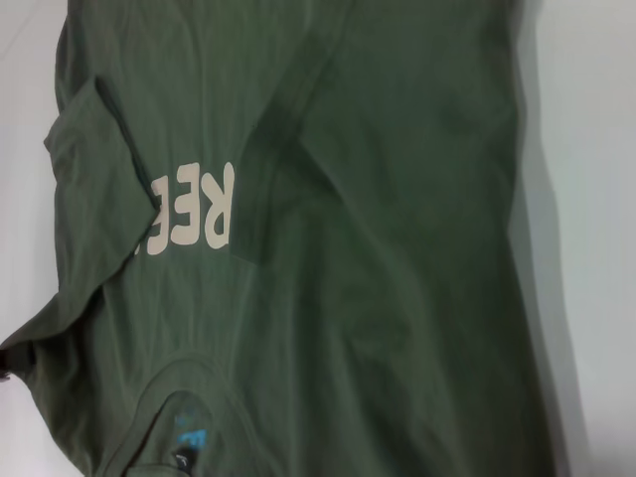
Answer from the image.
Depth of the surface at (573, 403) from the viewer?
about 8.0 inches
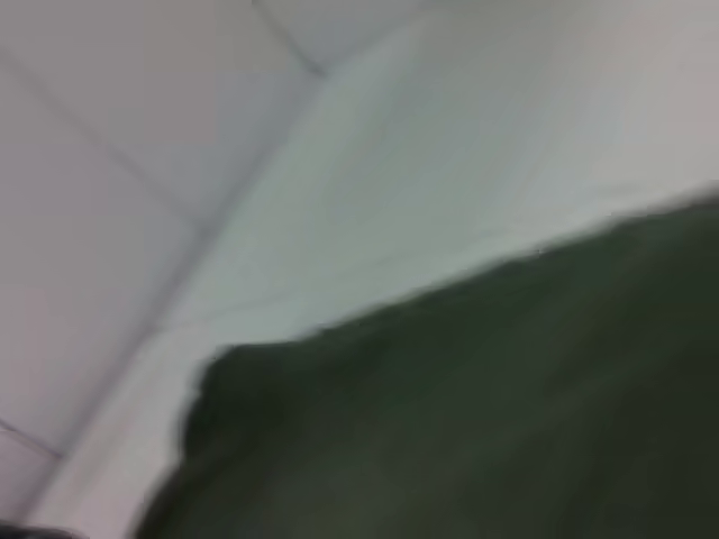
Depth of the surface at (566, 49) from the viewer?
about 25.1 inches
